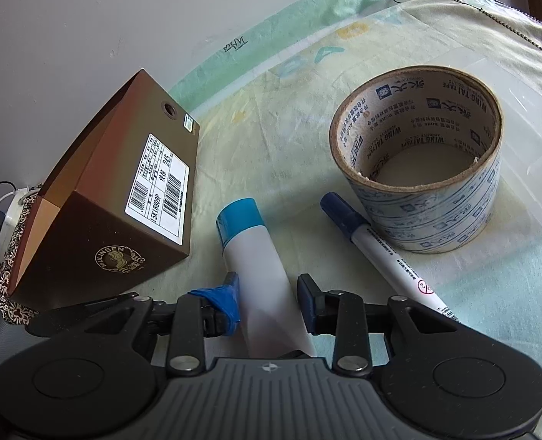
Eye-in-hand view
[request] is there a blue-capped white marker here
[reply] yes
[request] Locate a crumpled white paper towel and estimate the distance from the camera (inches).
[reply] not visible
[request] What's the distance from my viewpoint to the brown open box at x=117, y=209? Give it in inches.
[reply] ~7.4 inches
[request] At which pixel can you see a blue cap, and how far away, in inches?
[reply] x=241, y=218, 6.8 inches
[request] How far away from the viewer does the spot at pixel x=345, y=22 sit? Give it in inches.
[reply] ~11.2 inches
